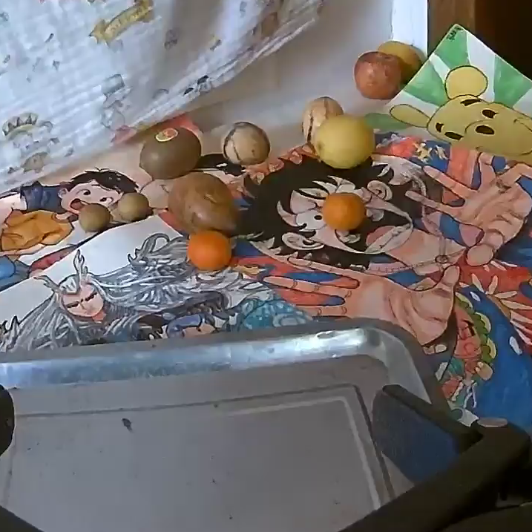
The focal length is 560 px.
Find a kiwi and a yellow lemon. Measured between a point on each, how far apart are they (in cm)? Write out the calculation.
Kiwi: pixel (170, 151), depth ≈ 54.7 cm
Yellow lemon: pixel (344, 141), depth ≈ 52.4 cm
Difference in the image plane ≈ 17.1 cm
Depth difference = 54.7 − 52.4 = 2.3 cm
Distance = √(difference in the image plane² + depth difference²) = √(17.1² + 2.3²) = 17.3 cm
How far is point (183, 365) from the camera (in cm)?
34.5
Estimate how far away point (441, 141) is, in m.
0.555
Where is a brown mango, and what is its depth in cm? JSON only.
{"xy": [202, 203], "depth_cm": 44.7}
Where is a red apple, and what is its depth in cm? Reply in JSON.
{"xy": [377, 73], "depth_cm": 65.6}
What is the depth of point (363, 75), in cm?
67.2
